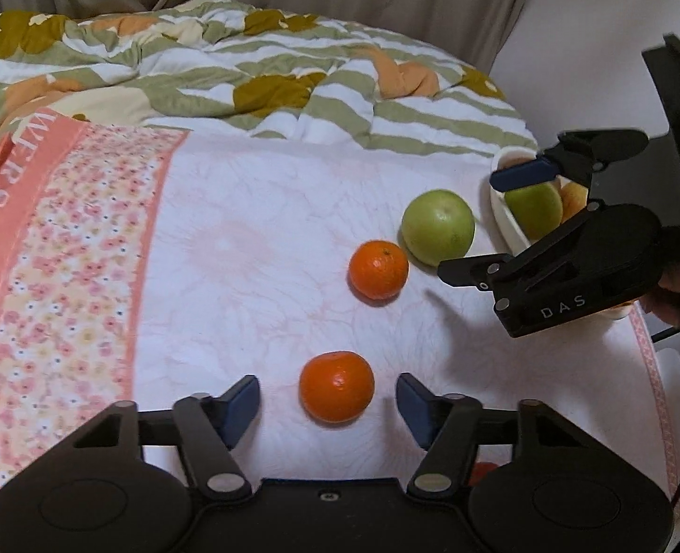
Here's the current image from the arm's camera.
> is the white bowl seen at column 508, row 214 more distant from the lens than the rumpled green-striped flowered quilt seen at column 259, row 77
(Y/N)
N
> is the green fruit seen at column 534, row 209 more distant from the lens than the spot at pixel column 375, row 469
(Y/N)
Y
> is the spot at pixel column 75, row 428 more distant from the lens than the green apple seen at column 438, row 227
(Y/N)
N
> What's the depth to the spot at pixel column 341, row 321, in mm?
Maybe 208 millimeters.
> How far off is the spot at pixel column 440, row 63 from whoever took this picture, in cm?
88.9 centimeters.
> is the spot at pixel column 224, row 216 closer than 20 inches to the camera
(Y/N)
Y
